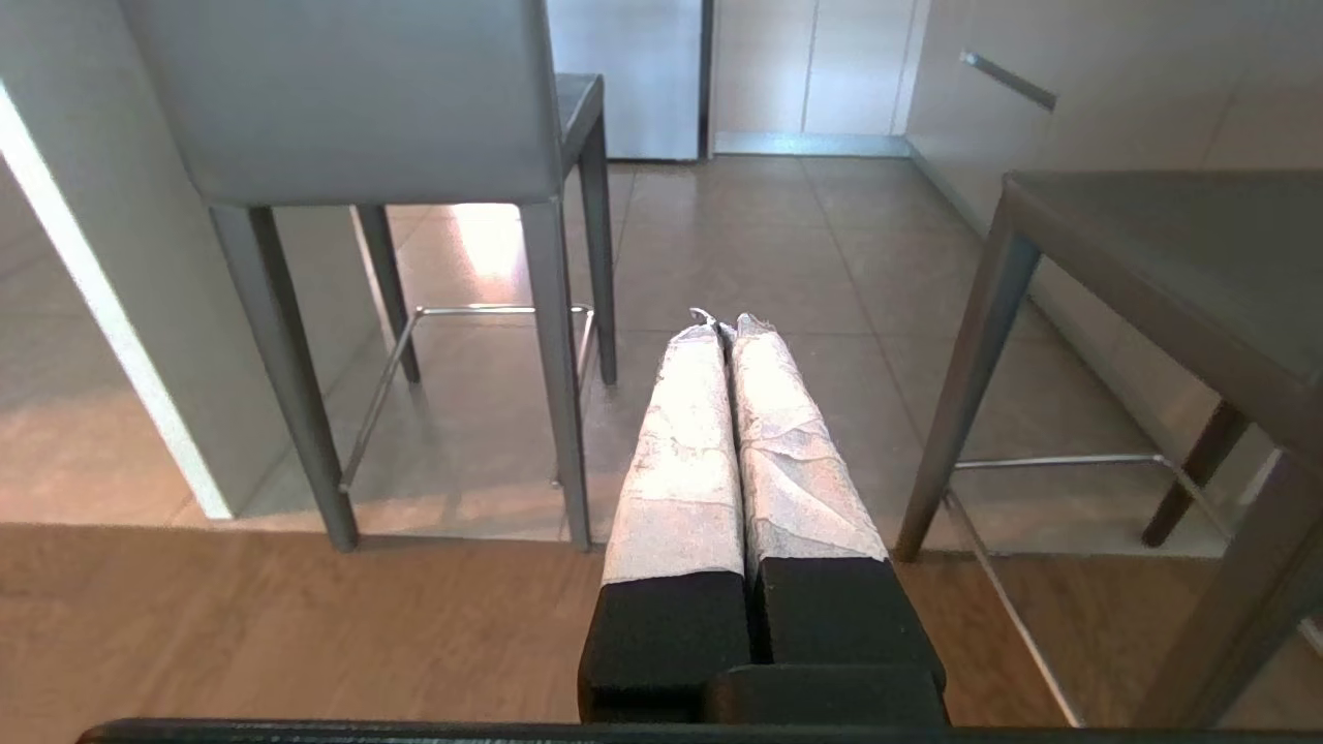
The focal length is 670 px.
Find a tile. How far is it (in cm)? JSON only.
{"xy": [728, 189], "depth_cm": 224.5}
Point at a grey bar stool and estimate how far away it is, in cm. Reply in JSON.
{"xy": [365, 104], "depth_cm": 62.0}
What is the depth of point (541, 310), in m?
0.769
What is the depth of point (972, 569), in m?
0.973
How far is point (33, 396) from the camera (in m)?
1.276
